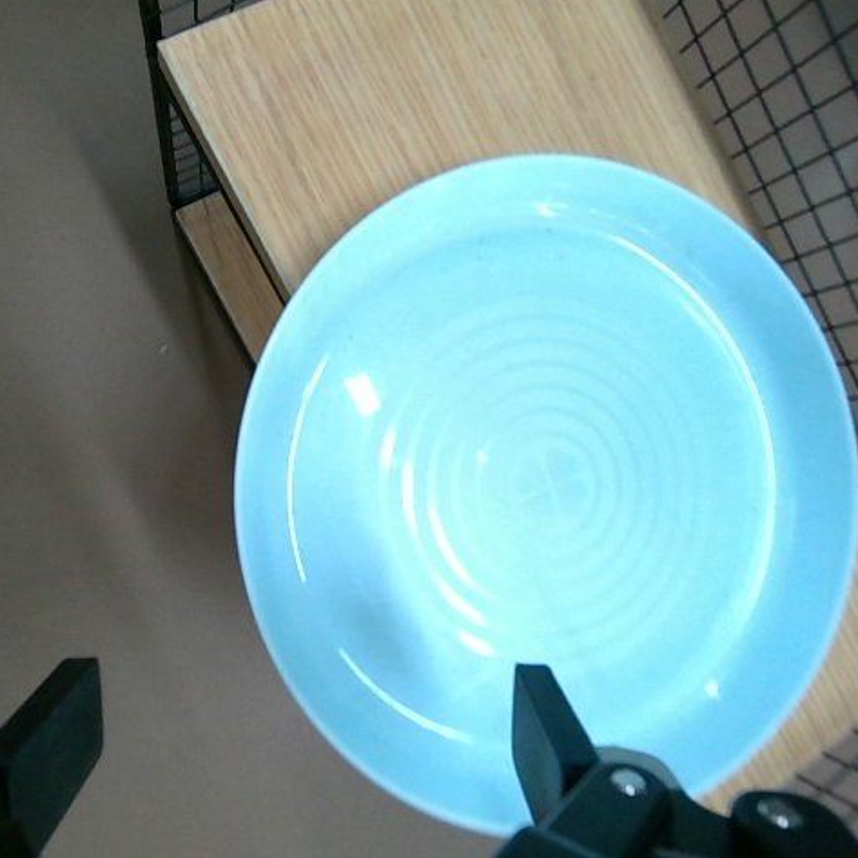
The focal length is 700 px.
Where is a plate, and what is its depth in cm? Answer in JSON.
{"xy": [546, 487], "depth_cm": 20.6}
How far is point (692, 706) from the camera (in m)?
0.205
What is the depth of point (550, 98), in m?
0.227
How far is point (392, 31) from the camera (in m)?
0.217
